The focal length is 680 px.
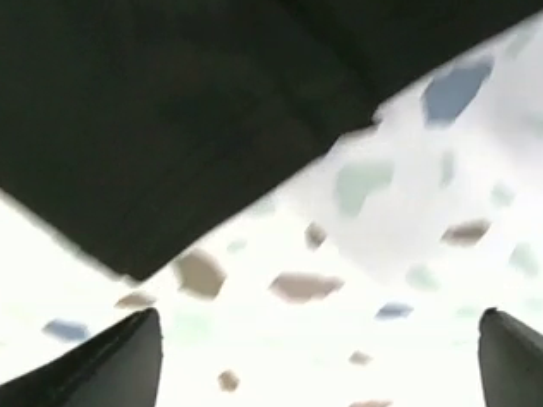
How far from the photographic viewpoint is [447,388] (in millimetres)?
251

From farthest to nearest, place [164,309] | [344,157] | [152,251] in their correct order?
[164,309] > [152,251] > [344,157]

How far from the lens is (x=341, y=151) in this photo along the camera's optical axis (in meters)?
0.184

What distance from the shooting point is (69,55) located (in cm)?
16.8

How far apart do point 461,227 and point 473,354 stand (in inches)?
2.49

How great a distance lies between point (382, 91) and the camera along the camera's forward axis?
0.170 metres

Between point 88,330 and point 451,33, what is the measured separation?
15.9cm

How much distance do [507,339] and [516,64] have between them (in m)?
0.073

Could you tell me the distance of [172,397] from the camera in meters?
0.265

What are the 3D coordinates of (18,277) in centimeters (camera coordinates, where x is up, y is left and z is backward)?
(-2.4, 8.2, -22.5)

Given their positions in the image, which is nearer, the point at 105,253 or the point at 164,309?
the point at 105,253

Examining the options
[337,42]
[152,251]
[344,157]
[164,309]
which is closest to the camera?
[337,42]

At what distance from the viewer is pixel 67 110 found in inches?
7.04

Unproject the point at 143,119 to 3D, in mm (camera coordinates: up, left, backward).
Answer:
(21, 33, -179)

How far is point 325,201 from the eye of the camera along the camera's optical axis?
0.642 feet

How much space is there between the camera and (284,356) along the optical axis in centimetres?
24.3

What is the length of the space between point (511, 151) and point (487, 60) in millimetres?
29

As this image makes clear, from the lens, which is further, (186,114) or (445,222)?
(445,222)

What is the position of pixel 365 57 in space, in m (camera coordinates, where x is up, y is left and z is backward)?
(0.035, -0.023, -0.164)

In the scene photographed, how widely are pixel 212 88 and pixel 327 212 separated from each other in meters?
0.051

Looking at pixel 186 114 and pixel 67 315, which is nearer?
pixel 186 114

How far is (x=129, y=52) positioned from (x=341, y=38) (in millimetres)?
51

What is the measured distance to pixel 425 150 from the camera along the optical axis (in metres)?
0.181
